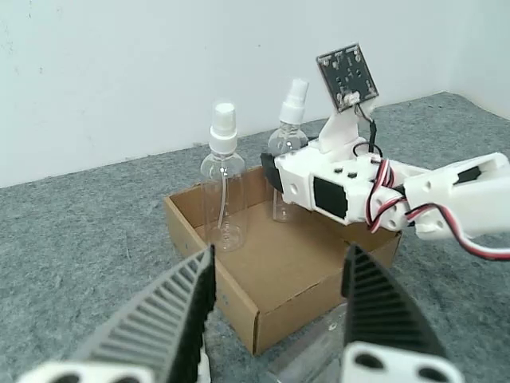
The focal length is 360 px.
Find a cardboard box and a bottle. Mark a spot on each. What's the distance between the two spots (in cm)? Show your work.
Cardboard box: at (279, 282), depth ≈ 31.8 cm
Bottle: at (224, 167), depth ≈ 29.9 cm
Offset in the image plane ≈ 11.1 cm
Depth offset = 31.8 − 29.9 = 1.9 cm
Total distance = √(offset in the image plane² + depth offset²) = √(11.1² + 1.9²) = 11.3 cm
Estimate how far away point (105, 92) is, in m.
0.416
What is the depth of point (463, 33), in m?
0.642
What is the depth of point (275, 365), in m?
0.257
